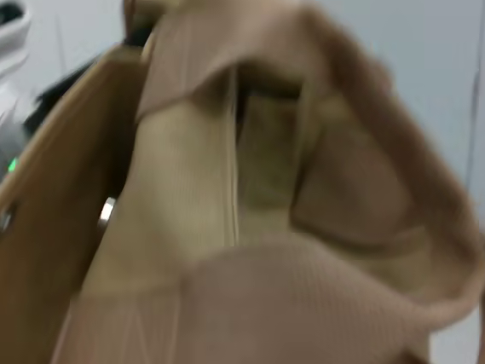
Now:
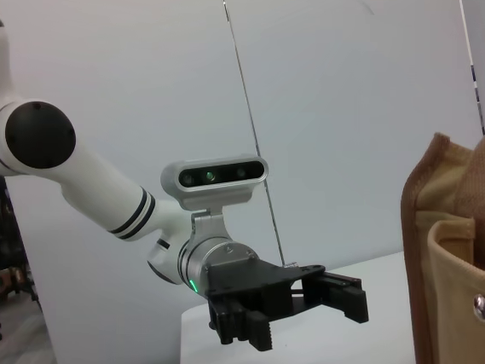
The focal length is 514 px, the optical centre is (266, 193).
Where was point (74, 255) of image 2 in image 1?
out of view
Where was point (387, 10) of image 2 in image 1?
out of view
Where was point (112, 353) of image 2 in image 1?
out of view
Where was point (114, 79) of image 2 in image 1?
out of view
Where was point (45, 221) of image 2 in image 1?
out of view
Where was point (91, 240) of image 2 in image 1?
out of view
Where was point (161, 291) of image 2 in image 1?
out of view
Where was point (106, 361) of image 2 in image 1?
out of view
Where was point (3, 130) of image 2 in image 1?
out of view
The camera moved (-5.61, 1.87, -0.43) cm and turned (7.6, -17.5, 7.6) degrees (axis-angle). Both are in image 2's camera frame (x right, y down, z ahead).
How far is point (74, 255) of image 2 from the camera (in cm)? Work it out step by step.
Match in image 1: out of view, so can't triangulate
Depth by eye ≈ 81.6 cm
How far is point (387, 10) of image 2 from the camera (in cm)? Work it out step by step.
Match in image 1: out of view, so can't triangulate
Depth by eye ≈ 86.9 cm
